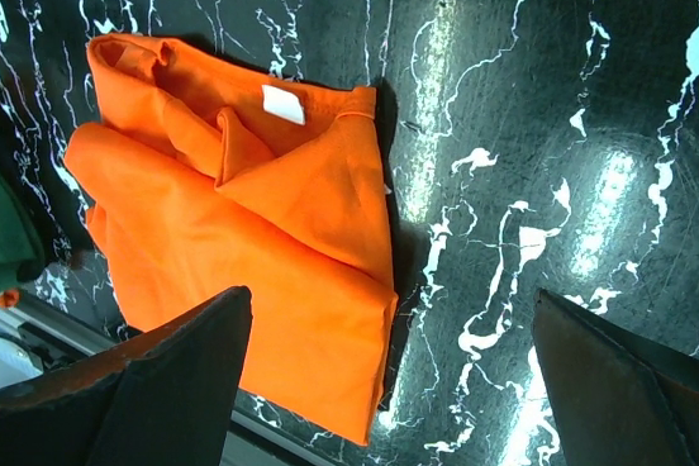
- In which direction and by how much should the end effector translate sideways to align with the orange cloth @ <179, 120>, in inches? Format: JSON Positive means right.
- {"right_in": -4.6}
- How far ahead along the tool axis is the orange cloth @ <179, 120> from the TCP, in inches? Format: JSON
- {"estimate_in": 5.6}
